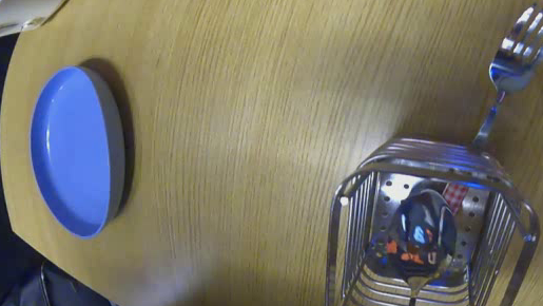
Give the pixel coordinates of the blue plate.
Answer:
[73,149]

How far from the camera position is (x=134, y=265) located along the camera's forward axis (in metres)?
0.378

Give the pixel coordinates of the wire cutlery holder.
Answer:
(470, 261)

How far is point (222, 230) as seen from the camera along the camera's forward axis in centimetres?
28.9

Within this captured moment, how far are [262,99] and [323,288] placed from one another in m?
0.173

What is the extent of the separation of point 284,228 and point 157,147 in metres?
0.146

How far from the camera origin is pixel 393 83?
0.656ft

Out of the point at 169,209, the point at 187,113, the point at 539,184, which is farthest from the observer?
the point at 169,209

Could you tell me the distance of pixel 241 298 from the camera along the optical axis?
0.300 metres

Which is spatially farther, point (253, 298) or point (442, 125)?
point (253, 298)

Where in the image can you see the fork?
(515, 62)

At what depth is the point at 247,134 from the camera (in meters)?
0.257

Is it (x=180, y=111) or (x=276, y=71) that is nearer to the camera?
(x=276, y=71)

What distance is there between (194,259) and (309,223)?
138 mm

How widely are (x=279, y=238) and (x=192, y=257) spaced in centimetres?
10.9

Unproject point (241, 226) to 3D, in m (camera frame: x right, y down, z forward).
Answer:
(-0.025, 0.066, 0.278)

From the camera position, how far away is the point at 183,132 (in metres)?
0.287

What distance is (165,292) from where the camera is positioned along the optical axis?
14.28 inches

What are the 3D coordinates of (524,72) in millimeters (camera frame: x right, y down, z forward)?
(129, -64, 153)

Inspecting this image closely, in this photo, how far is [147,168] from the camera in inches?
12.63
